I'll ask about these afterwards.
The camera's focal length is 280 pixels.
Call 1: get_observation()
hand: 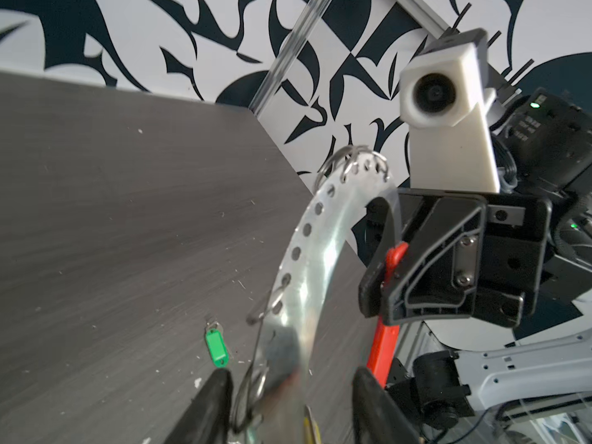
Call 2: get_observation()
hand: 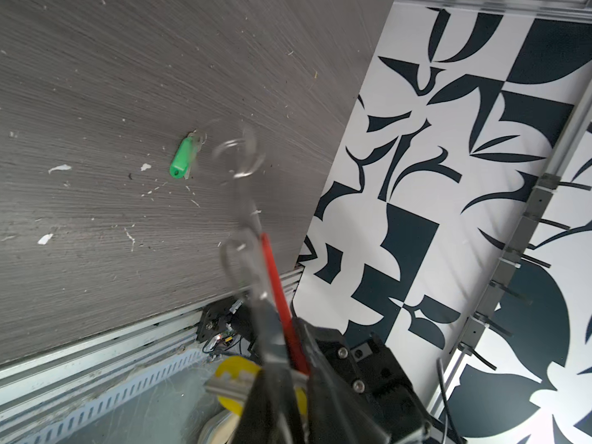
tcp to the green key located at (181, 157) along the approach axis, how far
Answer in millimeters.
265 mm
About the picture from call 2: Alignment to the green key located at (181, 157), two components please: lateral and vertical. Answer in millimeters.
121 mm left, then 8 mm up
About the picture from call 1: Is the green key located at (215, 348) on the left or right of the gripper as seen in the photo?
Left
